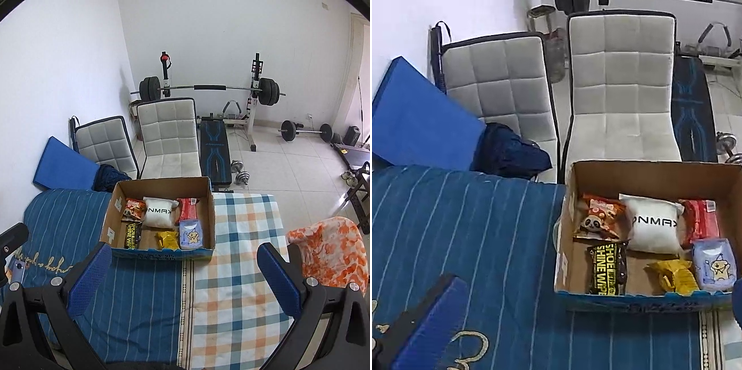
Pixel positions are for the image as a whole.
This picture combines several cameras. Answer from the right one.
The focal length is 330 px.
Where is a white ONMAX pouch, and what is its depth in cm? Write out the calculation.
Pixel: (654, 225)
Endpoints: (648, 252), (654, 198)
Apparent size = sqrt((654 - 648)^2 + (252 - 198)^2) = 54 px
Physical size ≈ 9.7 cm
Depth = focal length * physical size / apparent size = 330 * 9.7 / 54 = 59.3 cm
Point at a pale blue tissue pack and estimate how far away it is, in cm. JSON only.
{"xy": [712, 264], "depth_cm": 50.9}
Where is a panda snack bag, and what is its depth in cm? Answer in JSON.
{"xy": [600, 219], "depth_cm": 57.7}
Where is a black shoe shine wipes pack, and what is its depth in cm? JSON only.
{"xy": [606, 268], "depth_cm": 53.0}
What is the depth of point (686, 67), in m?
2.06
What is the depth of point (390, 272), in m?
0.54
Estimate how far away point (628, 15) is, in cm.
108.9
